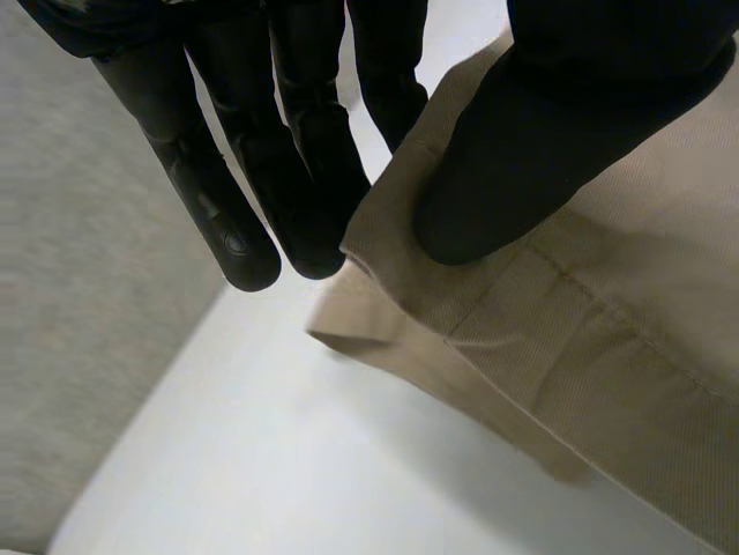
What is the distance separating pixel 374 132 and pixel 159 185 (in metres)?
0.31

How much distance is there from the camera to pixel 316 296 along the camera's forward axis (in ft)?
1.68

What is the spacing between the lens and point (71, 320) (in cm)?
59.3

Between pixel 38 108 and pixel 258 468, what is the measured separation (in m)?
0.50

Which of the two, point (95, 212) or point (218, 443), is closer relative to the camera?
point (218, 443)

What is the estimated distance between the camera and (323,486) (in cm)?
36.5

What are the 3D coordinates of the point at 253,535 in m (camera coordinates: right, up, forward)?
(-0.097, -0.211, 0.372)

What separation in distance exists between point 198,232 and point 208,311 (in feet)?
0.39

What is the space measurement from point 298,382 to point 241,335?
146mm

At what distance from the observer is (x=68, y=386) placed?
60.2 centimetres

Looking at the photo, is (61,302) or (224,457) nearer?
(224,457)

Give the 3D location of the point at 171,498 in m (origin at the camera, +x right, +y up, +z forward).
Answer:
(-0.205, -0.224, 0.462)

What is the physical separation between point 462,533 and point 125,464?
1.569 ft

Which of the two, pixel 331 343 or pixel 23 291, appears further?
pixel 23 291

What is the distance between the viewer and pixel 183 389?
58.7 centimetres

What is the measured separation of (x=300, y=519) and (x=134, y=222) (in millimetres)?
460

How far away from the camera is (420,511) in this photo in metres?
0.31

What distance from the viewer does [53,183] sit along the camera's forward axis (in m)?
0.56

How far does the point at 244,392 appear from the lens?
489 mm

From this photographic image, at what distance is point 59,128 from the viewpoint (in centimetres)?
55.7

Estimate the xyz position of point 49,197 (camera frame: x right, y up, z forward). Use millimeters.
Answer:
(-402, 105, 562)
